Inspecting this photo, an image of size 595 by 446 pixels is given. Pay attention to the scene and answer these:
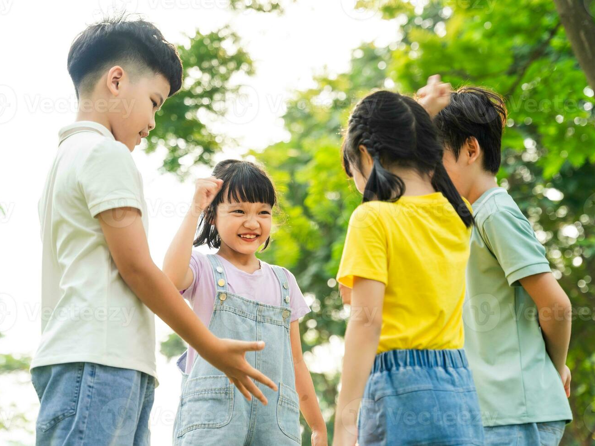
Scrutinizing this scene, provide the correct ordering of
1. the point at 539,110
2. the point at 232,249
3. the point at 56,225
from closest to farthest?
the point at 56,225 < the point at 232,249 < the point at 539,110

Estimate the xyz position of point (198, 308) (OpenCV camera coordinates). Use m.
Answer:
(-0.41, 0.35, 2.69)

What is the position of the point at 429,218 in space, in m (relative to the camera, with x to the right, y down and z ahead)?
(0.41, -0.01, 2.02)

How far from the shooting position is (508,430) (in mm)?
2203

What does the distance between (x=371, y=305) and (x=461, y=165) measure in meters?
0.97

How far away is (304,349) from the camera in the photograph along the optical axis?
1481 cm

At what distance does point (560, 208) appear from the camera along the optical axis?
34.8 feet

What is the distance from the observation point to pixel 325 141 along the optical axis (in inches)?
421

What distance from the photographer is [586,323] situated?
1138 centimetres

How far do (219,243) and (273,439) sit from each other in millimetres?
937

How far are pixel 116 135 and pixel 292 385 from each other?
4.24 ft

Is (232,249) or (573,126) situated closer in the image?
(232,249)

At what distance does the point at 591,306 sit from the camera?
1086cm

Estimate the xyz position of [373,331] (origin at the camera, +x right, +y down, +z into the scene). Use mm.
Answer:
(214, 307, 1856)

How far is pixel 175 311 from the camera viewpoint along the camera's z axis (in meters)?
1.87

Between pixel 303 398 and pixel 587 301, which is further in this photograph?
pixel 587 301

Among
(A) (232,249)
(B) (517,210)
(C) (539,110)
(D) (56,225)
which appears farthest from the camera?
(C) (539,110)

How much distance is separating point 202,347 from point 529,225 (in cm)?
126

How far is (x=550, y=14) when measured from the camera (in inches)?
266

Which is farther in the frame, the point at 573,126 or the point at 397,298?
the point at 573,126

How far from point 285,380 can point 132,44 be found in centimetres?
144

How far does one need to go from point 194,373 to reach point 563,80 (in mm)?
5635

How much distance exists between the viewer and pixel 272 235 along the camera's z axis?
3.47 metres
